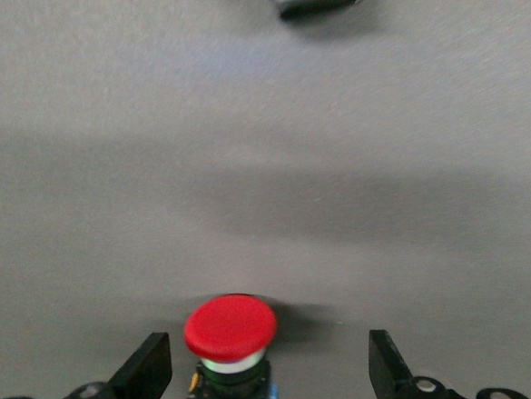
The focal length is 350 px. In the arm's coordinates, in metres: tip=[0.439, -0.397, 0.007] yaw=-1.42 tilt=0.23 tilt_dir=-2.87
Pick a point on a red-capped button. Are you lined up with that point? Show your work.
Red-capped button: pixel (231, 327)
Where the gripper would land: (271, 355)
Offset right in the image ≈ -0.016 m
Offset up in the image ≈ 0.023 m
Image right, in the arm's axes = (cos(yaw), sin(yaw)) = (cos(-1.42), sin(-1.42)) = (0.150, -0.989)
Image up, in the arm's axes = (-sin(yaw), cos(yaw)) = (0.989, 0.150)
Move = offset right * image right + offset up * image up = -0.016 * (0.150, -0.989) + 0.023 * (0.989, 0.150) = (0.020, 0.019) m
New position = tip + move = (0.439, -0.397) + (0.020, 0.019) = (0.459, -0.378) m
Length of the move = sqrt(0.020^2 + 0.019^2) = 0.028 m
Lined up (within 0.02 m)? 0.028 >= 0.02, so no
